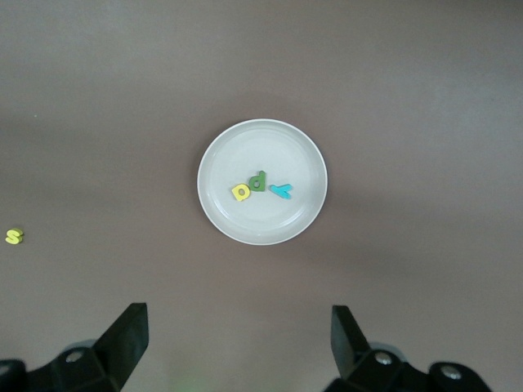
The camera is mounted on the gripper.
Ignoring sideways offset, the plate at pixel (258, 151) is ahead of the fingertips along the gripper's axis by 34 cm.
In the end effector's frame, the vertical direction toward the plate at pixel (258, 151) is up.
